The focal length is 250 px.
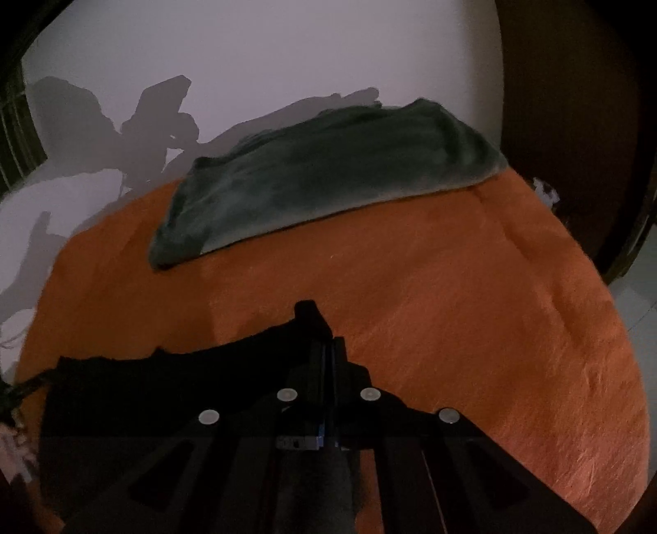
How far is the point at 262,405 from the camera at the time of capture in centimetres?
7.7

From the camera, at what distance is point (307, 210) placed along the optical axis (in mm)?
282

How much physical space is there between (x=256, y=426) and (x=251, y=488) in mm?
25

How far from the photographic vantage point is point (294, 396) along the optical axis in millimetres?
83

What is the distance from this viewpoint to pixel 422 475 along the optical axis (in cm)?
4.5

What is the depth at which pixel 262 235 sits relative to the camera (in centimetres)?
28.9

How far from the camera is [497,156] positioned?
0.270m

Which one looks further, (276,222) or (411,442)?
(276,222)

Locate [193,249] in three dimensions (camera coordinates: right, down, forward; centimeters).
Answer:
(-16.5, -3.6, 28.0)

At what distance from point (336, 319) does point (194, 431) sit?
6.29 inches

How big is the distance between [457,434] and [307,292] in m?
0.188

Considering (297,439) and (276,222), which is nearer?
(297,439)

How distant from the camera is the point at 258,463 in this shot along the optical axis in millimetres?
51

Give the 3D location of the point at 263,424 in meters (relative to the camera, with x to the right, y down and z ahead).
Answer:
(-0.020, 0.045, 0.068)

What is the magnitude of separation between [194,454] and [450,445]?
0.072m

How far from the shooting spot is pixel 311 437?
66 mm
